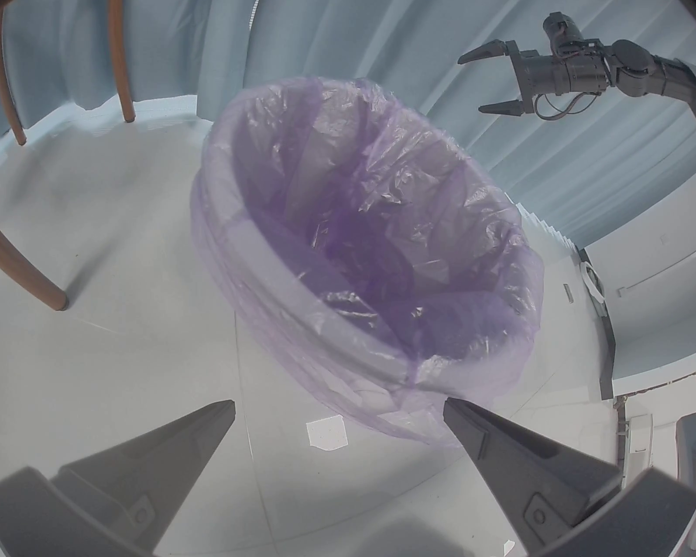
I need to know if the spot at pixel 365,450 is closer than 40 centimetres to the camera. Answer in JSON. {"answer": true}
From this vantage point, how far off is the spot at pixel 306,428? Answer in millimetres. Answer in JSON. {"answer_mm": 243}
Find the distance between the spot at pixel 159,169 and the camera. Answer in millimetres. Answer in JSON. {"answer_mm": 296}
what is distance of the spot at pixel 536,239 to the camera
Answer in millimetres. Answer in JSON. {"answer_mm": 982}
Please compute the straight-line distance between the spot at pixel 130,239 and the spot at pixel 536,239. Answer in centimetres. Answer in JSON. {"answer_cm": 150.1}
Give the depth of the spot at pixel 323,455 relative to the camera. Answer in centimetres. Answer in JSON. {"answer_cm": 23.5}
